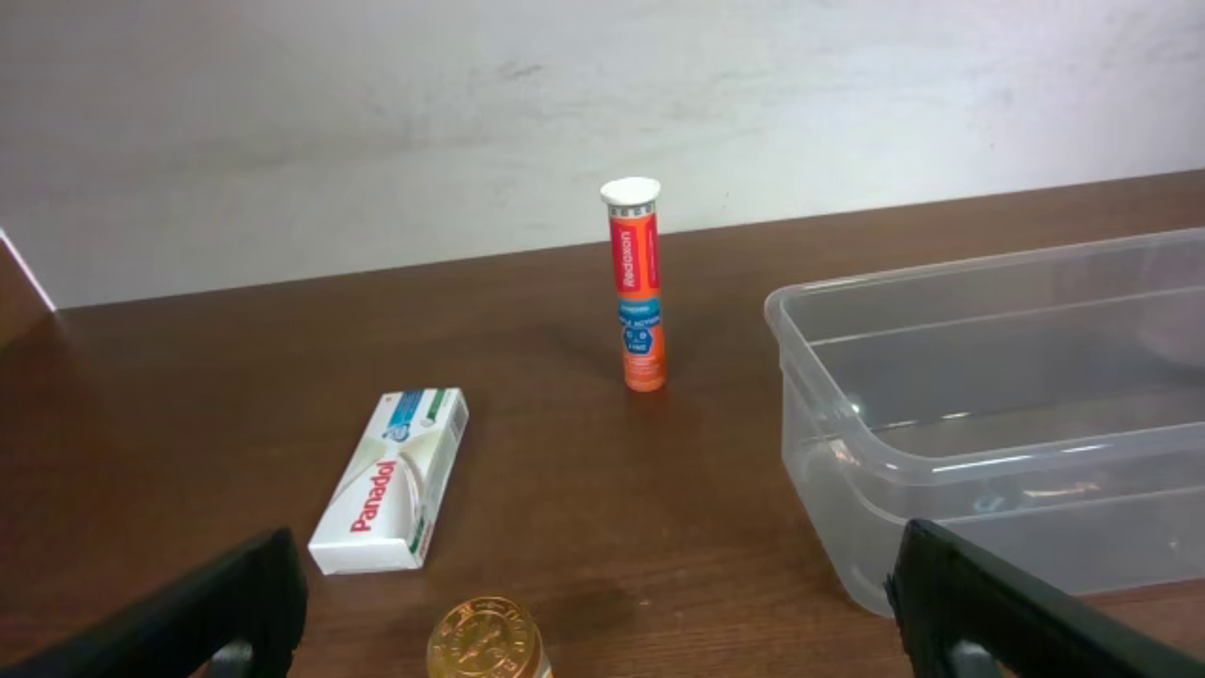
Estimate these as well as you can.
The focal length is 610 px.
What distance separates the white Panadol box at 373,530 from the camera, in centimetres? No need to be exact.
29 centimetres

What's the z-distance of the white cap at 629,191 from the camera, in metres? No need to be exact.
0.34 metres

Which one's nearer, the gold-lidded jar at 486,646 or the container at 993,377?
the gold-lidded jar

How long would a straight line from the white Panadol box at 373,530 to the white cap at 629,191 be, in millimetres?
220 millimetres

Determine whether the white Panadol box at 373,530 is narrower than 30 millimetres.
no

